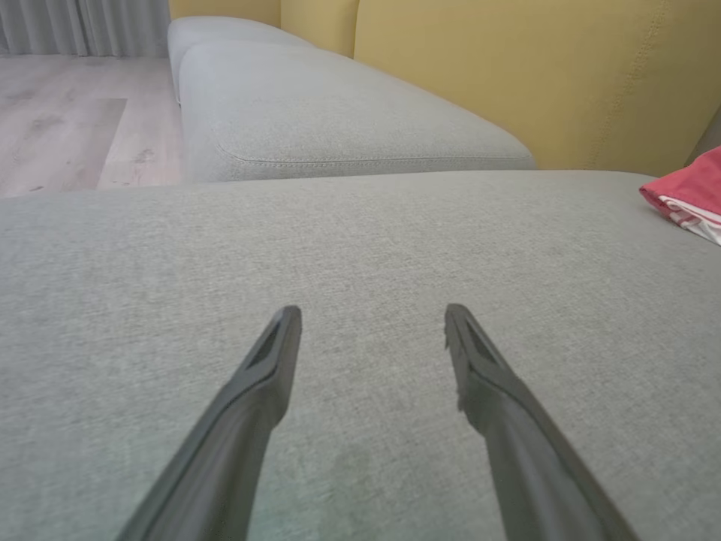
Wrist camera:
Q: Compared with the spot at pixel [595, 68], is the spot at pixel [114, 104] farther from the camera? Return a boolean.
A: True
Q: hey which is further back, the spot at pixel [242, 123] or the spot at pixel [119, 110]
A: The spot at pixel [119, 110]
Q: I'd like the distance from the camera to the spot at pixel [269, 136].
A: About 0.492 metres
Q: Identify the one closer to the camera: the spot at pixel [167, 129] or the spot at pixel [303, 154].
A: The spot at pixel [303, 154]
